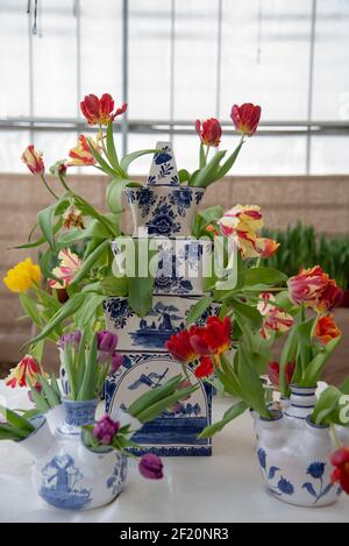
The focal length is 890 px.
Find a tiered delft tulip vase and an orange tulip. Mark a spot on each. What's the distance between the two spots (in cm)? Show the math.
Tiered delft tulip vase: pixel (165, 314), depth: about 128.9 cm
Orange tulip: pixel (100, 108), depth: about 130.8 cm
Difference in the image plane: about 31.6 cm
Depth difference = 130.8 - 128.9 = 1.9 cm
Straight-line distance = sqrt(difference in the image plane^2 + depth difference^2) = sqrt(31.6^2 + 1.9^2) = 31.7 cm
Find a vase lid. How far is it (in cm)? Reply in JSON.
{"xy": [163, 167], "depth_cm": 132.3}
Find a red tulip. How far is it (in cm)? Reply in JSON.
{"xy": [314, 290], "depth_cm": 115.1}
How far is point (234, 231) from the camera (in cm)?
125.7
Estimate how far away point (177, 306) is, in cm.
128.6
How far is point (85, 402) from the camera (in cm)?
113.5
